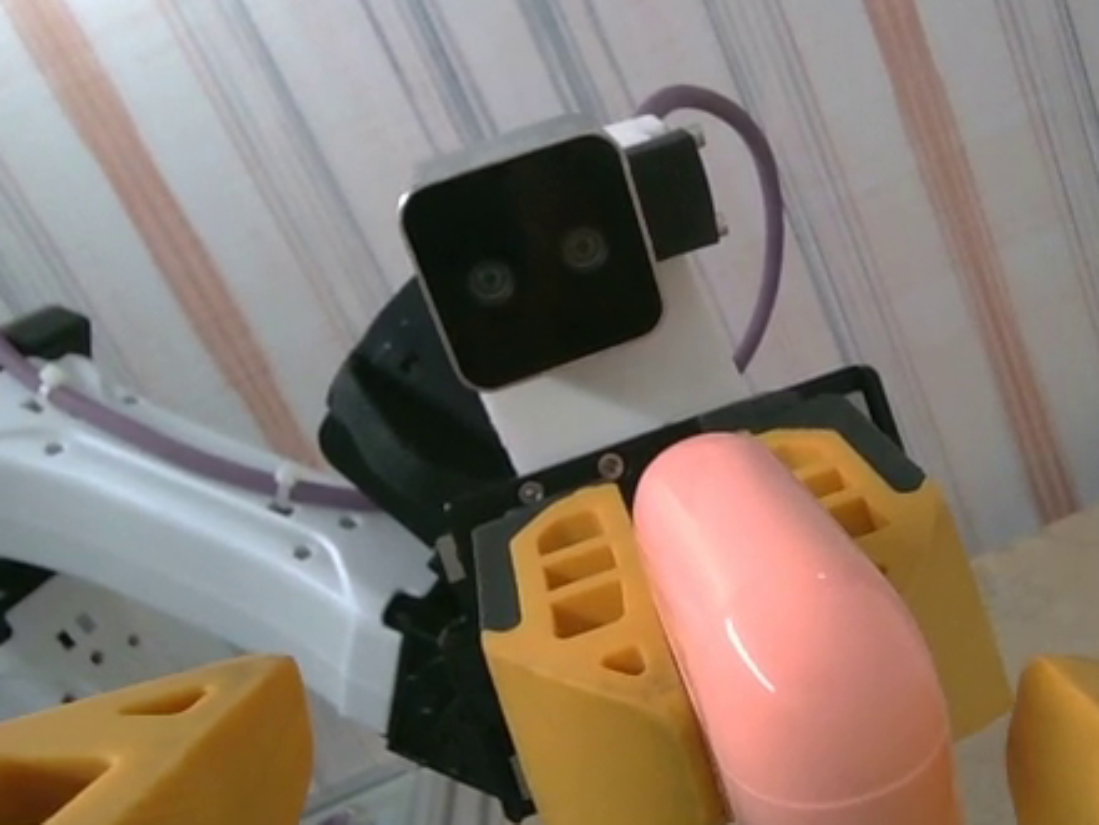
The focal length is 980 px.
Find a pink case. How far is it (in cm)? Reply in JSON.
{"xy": [803, 659], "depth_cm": 8.5}
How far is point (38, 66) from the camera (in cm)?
64.4
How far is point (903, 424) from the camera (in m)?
0.772
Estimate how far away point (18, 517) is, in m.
0.341
